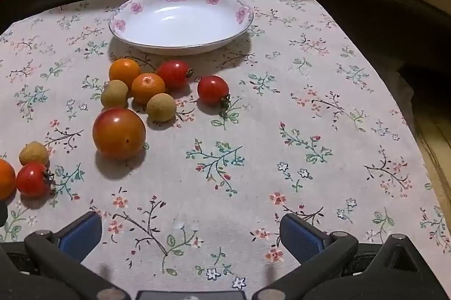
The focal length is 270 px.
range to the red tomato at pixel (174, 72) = 0.260 m
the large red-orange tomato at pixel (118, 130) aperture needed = 0.043 m
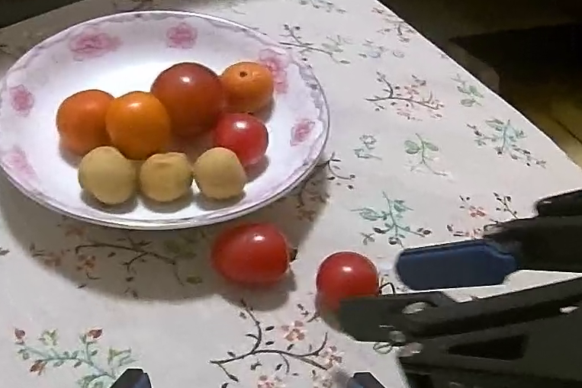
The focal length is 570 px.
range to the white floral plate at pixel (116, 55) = 0.347 m
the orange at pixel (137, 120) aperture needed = 0.032 m
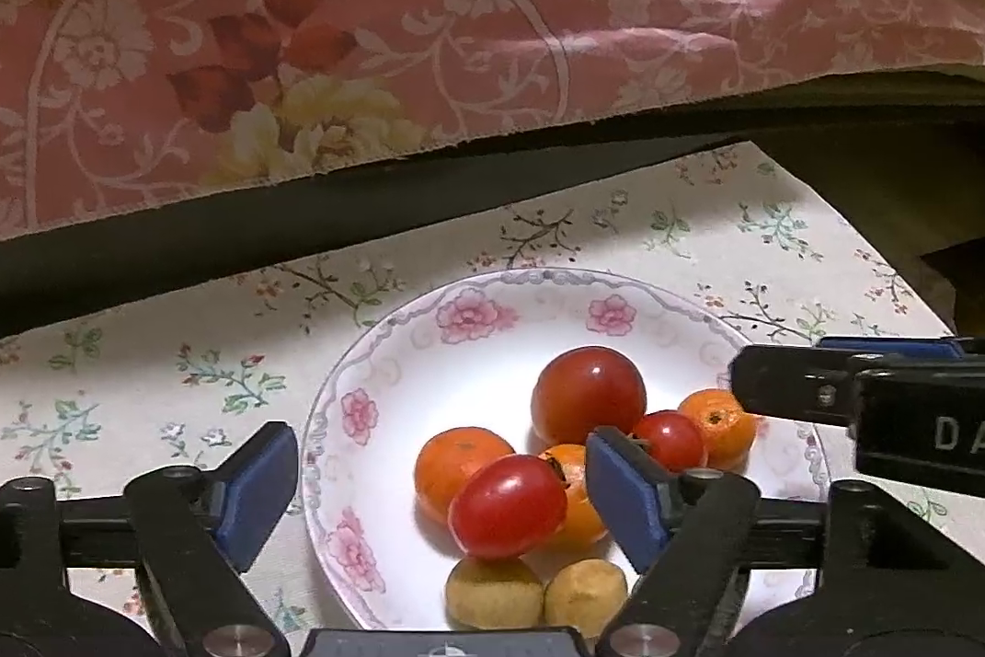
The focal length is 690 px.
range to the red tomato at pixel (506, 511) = 0.189 m
